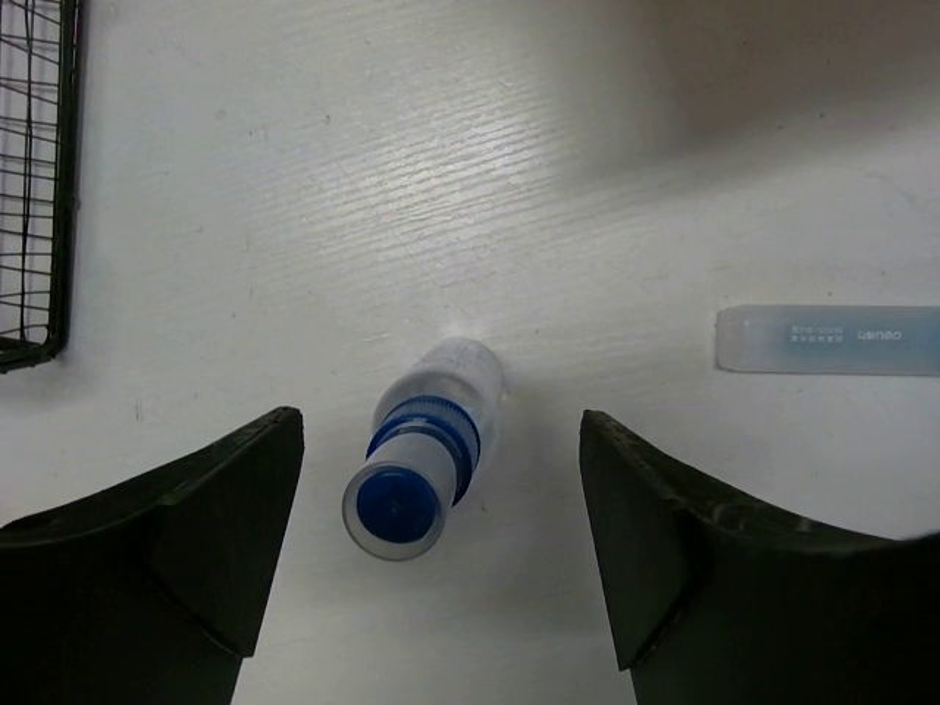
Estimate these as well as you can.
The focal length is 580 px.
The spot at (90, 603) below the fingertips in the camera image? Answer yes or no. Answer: Yes.
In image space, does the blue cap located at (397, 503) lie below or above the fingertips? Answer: Below.
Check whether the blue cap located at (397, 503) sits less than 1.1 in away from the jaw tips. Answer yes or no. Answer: No.
